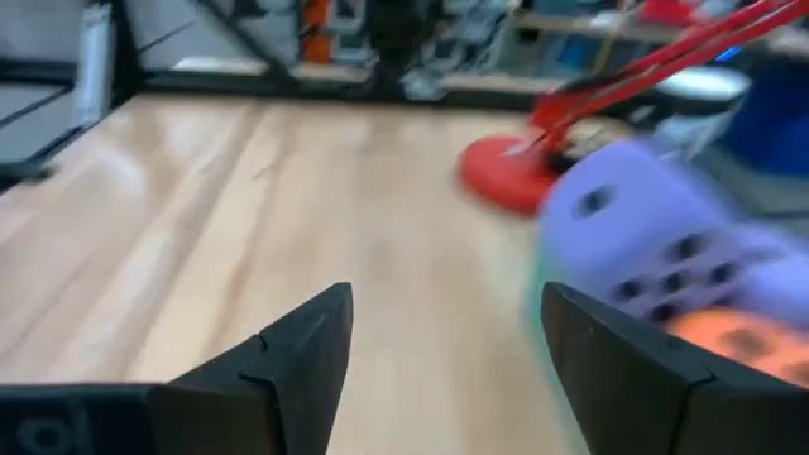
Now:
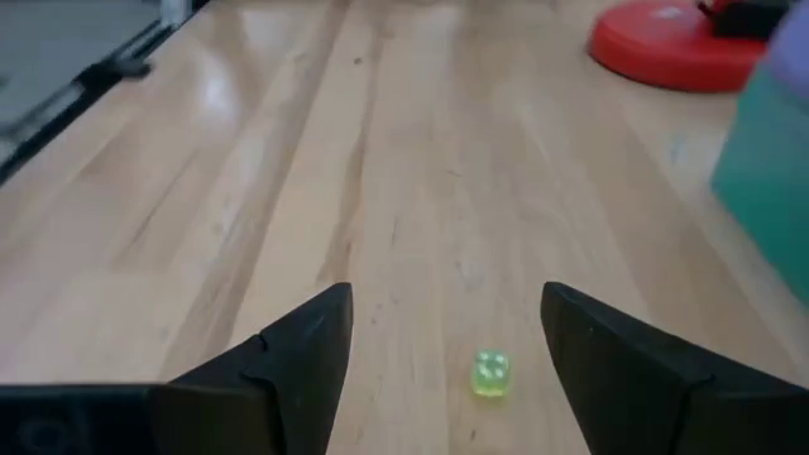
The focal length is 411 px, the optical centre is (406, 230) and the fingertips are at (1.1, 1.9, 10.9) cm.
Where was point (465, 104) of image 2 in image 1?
[347, 222]
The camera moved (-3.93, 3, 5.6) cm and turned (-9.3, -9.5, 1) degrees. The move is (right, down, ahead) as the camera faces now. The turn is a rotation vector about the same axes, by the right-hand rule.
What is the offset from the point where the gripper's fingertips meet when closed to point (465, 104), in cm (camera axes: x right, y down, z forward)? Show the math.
Match in image 1: (347, 222)
Lens distortion: small
Corrected for the turn = (347, 222) rotated by (9.3, 9.5, -1) degrees = (415, 155)
Disparity in y = 155 - 104 = 51 px
Pixels from centre = 155 - 230 = -75 px
Depth = (focal length * move down - pixels from centre * move ahead) / disparity = (411 * 3 - (-75) * 5.6) / 51 = (1233 - (-420)) / 51 = 1653 / 51 = 32.4 cm
Right of the camera = (x - centre x) * depth / focal length = (465 - 406) * 32.4 / 411 = 4.7 cm
Down from the camera = (y - centre y) * depth / focal length = (104 - 230) * 32.4 / 411 = -9.9 cm
Offset = (right, down, depth) - fingertips = (4.7, -9.9, 32.4) - (1.1, 1.9, 10.9) = (3.6, -11.8, 21.5) cm
Between the fingers? no
